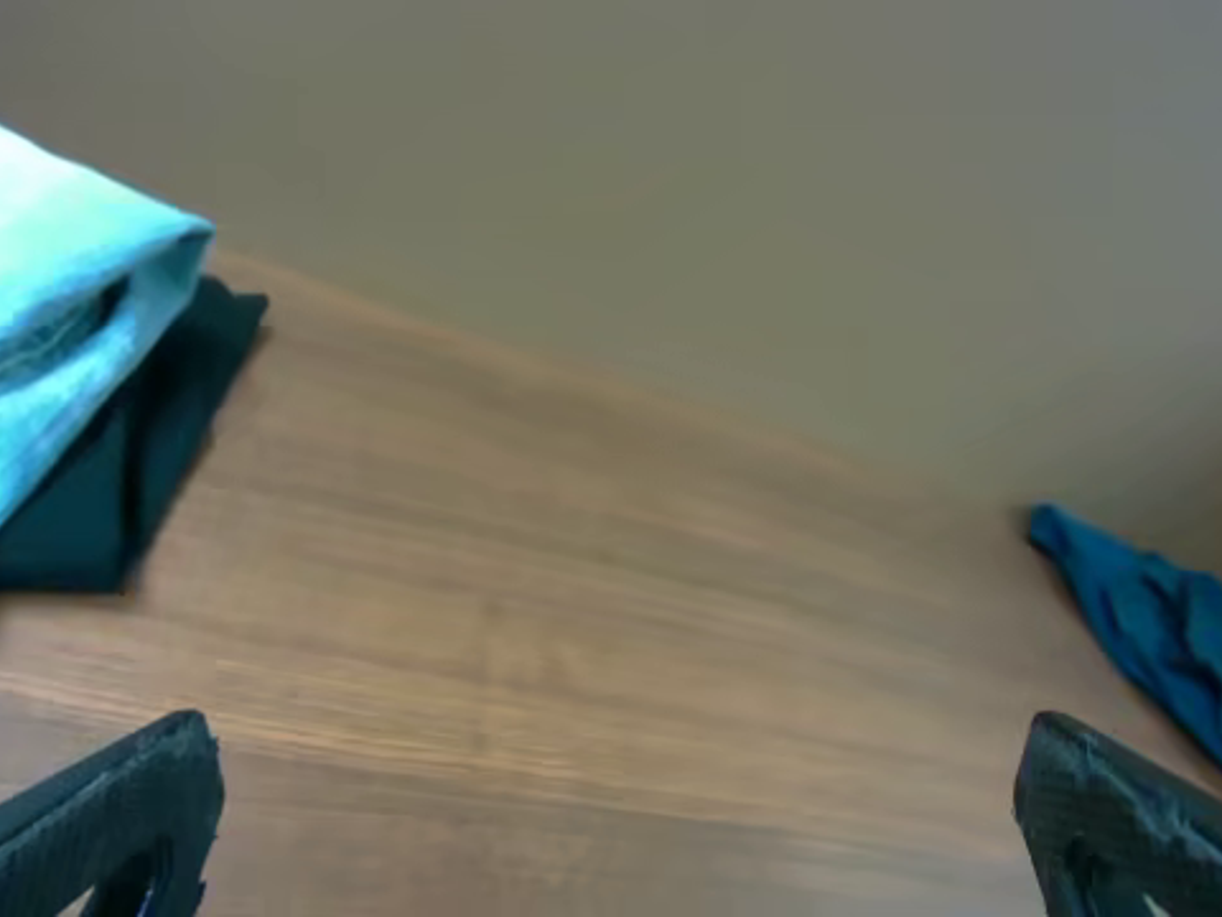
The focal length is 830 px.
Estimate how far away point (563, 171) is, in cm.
56.3
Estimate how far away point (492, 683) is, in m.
0.36
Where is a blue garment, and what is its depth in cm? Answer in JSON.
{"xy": [3, 271], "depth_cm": 32.6}
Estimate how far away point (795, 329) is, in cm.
65.5
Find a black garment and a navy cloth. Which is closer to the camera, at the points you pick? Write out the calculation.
Black garment: pixel (72, 543), depth ≈ 29.8 cm
Navy cloth: pixel (1202, 658), depth ≈ 62.5 cm
Depths: 29.8 < 62.5
Closer to the camera: black garment
